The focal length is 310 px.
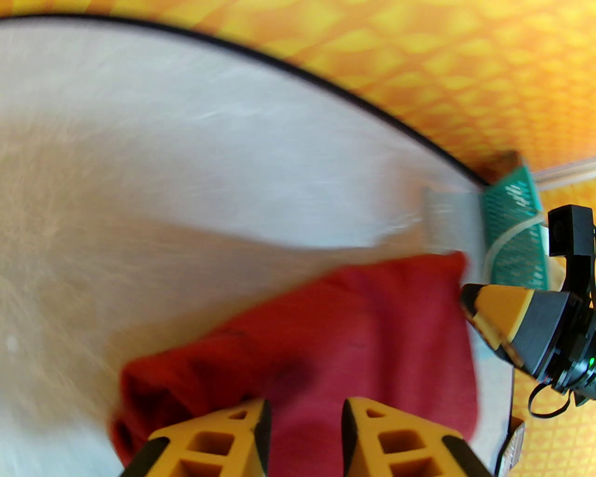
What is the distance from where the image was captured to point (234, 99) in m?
0.156

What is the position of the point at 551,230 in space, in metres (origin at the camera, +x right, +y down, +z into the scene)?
(0.223, -0.016, 0.200)

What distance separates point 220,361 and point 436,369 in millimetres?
157

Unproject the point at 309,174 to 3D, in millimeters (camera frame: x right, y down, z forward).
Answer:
(7, -44, 184)

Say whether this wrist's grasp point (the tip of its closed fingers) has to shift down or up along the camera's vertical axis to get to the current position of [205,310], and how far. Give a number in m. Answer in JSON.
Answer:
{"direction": "up", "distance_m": 0.020}

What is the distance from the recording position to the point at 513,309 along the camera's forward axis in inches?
6.41

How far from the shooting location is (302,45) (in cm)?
18.1

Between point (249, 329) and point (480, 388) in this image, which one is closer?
point (249, 329)

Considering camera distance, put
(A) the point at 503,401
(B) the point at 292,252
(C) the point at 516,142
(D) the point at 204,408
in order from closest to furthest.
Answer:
(D) the point at 204,408
(B) the point at 292,252
(C) the point at 516,142
(A) the point at 503,401

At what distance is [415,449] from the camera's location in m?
0.060

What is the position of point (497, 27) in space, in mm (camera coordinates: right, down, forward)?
(150, -166, 144)

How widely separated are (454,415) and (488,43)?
0.970 ft

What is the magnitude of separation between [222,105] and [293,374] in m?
0.136

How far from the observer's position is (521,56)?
0.170 metres

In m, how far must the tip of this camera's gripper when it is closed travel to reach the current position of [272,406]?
0.026

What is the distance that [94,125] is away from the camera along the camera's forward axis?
103mm

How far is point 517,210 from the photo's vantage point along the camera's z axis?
38.9 centimetres

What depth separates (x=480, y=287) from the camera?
0.194 metres

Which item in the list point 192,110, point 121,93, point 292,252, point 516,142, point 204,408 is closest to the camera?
point 204,408

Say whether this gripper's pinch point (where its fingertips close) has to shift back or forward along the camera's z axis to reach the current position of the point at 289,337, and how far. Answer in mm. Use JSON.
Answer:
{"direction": "forward", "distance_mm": 32}

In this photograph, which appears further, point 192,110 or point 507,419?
point 507,419

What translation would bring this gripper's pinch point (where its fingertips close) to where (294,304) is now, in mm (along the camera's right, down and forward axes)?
(4, -21, 45)

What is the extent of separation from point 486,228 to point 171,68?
0.494 meters

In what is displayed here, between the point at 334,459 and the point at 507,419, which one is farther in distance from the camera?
the point at 507,419

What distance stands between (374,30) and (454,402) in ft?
0.910

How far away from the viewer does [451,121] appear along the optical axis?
30.2 cm

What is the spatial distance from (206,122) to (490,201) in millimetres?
479
